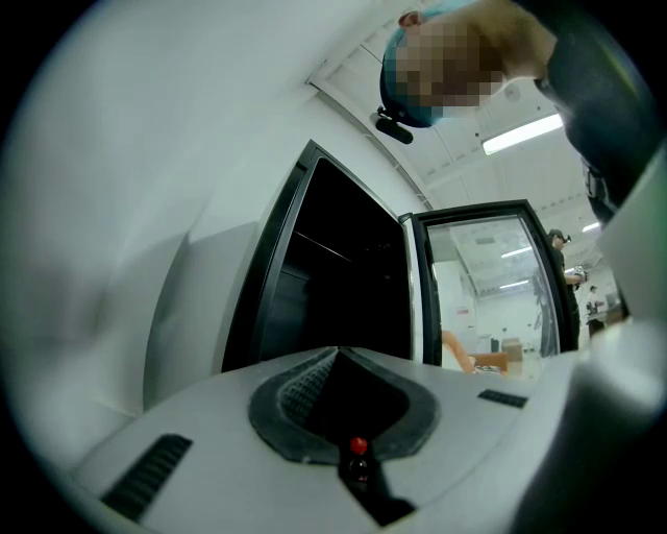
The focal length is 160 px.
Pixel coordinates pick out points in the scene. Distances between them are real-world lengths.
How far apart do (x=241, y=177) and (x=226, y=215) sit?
7.22 inches

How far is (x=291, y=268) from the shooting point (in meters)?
0.517

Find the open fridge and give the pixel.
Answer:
(343, 281)

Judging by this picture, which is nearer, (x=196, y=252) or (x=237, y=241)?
(x=196, y=252)

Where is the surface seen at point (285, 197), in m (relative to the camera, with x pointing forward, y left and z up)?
(0.210, 0.071, 0.099)

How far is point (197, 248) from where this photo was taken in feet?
1.238

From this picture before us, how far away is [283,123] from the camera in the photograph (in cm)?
73.6

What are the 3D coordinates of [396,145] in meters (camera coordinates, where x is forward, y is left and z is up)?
(1.631, -0.791, 1.542)

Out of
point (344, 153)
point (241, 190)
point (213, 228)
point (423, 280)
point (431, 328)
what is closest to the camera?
point (431, 328)

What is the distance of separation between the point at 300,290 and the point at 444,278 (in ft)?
1.422

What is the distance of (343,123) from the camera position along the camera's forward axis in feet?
4.149

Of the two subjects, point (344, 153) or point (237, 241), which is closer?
point (237, 241)

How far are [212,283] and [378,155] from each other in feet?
6.427

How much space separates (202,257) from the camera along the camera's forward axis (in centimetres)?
38.3

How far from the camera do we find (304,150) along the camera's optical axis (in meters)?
0.259

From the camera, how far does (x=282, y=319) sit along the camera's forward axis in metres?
0.457

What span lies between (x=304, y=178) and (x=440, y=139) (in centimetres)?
231.3

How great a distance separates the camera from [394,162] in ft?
5.707
